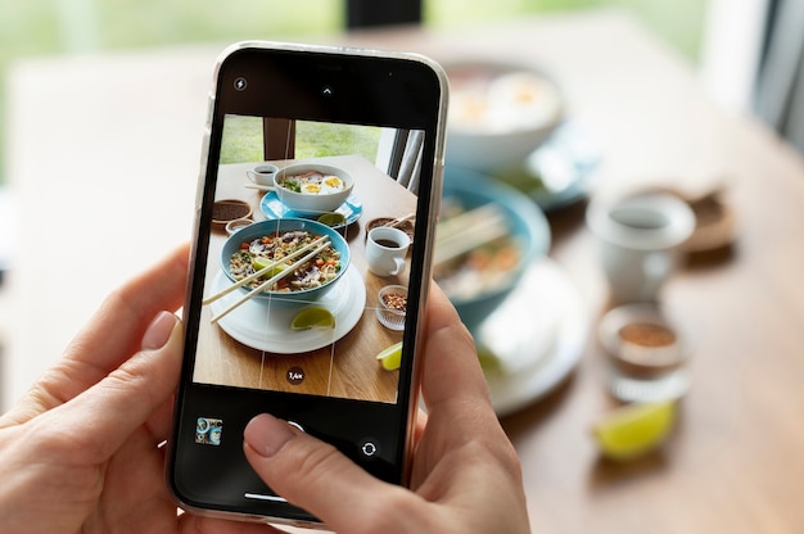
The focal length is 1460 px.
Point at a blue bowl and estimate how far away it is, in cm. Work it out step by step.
Position in the image: (519, 227)
Opposite edges: (493, 179), (501, 302)
Size in the image = sqrt((501 - 493)^2 + (302 - 179)^2) = 123 px
True size: about 10.3 cm
Distance = focal length * true size / size in the image = 1460 * 10.3 / 123 = 122.3 cm
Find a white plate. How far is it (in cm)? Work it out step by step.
Position in the image: (534, 336)
Opposite edges: (502, 416), (560, 268)
Size in the image = sqrt((560 - 502)^2 + (416 - 268)^2) = 159 px
True size: about 12.8 cm
Distance = focal length * true size / size in the image = 1460 * 12.8 / 159 = 117.5 cm
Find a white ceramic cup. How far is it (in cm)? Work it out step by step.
Position in the image: (640, 241)
Opposite edges: (623, 302), (653, 193)
Size in the image = sqrt((653 - 623)^2 + (302 - 193)^2) = 113 px
True size: about 9.4 cm
Distance = focal length * true size / size in the image = 1460 * 9.4 / 113 = 121.5 cm
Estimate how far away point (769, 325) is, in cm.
120.1
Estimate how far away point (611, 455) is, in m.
1.085
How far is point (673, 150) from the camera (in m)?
1.429
